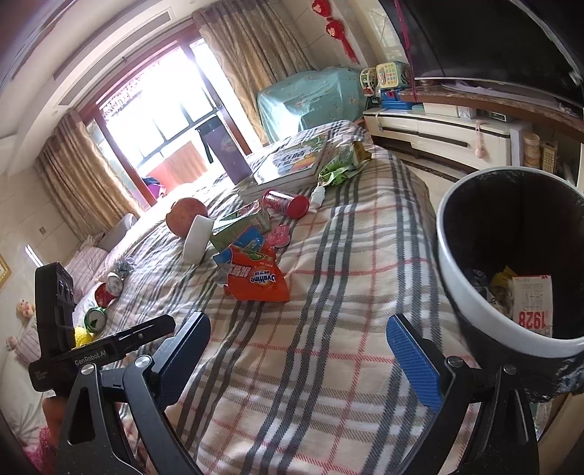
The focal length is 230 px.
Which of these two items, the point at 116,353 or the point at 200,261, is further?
the point at 200,261

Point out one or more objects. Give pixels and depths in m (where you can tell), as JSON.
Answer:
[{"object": "red can", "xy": [285, 203], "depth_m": 0.292}, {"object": "white waste bin", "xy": [485, 314]}, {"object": "orange Ovaltine wrapper", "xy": [257, 280], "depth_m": 0.200}]

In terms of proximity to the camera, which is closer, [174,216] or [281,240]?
[281,240]

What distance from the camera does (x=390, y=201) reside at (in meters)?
0.224

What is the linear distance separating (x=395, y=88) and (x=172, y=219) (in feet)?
4.978

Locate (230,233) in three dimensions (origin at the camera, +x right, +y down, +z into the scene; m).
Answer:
(-0.091, -0.024, 0.303)

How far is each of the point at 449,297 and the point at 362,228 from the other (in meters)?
0.117

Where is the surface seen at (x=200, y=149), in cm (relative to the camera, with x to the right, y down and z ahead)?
(-167.8, -176.7, 339.2)

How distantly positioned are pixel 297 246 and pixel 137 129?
168.25 inches

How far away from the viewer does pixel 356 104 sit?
1440 millimetres

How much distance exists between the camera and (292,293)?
20.7 centimetres

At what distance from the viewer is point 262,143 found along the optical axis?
7.752 feet

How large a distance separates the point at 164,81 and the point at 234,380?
410.3 centimetres

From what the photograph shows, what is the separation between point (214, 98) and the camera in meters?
2.032

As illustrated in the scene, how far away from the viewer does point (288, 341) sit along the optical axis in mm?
169

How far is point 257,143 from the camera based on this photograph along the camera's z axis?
241.0 centimetres

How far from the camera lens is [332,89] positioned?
1423mm

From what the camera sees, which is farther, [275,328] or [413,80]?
[413,80]
